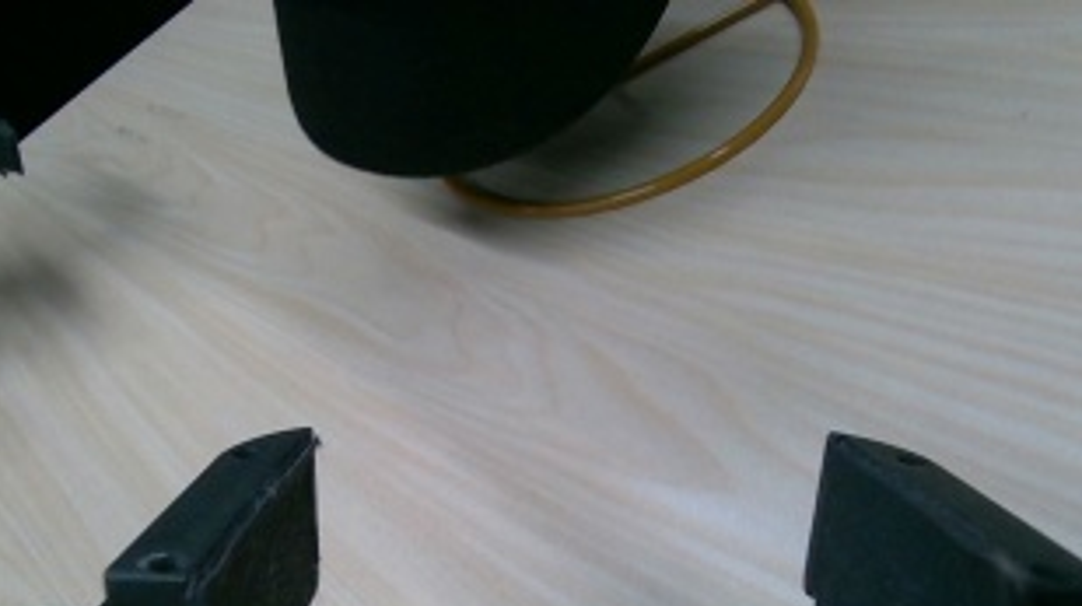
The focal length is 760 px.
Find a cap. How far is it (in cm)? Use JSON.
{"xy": [467, 68], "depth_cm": 20.7}
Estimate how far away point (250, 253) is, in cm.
34.8
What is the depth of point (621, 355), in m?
0.234
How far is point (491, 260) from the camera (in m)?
0.281
